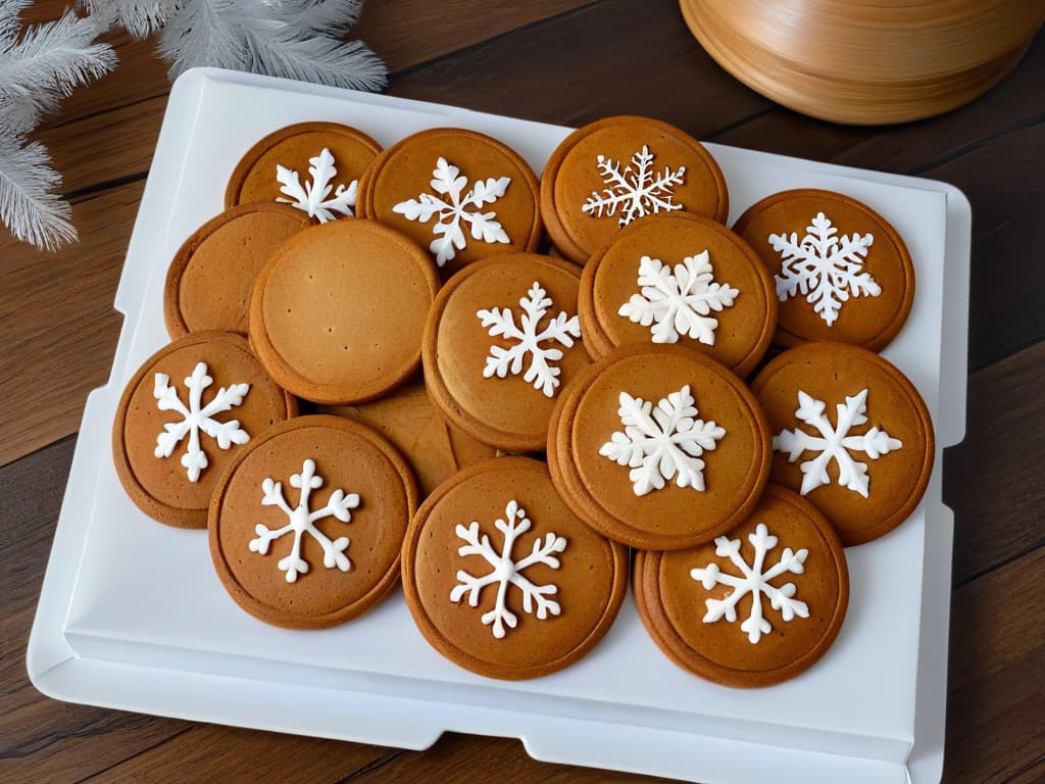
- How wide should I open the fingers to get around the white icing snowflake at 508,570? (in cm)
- 4 centimeters
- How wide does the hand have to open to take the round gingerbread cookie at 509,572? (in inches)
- 3 inches
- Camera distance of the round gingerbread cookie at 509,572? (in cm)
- 51 centimeters
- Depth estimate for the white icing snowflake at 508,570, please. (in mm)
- 514 millimeters
